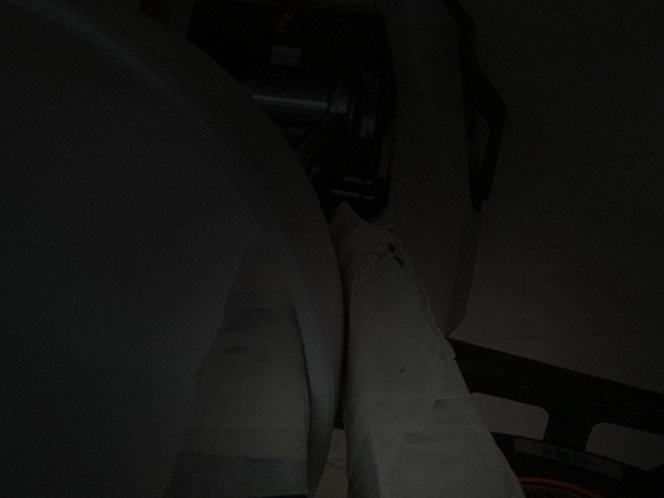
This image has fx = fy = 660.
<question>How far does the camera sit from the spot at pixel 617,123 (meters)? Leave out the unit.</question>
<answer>1.107</answer>
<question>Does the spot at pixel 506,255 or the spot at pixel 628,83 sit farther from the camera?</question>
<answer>spot at pixel 506,255</answer>
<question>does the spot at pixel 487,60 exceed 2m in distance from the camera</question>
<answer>No.</answer>
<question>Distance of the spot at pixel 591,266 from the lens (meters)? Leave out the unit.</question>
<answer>1.232</answer>
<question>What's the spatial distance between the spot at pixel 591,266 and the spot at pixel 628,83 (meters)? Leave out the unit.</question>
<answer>0.329</answer>
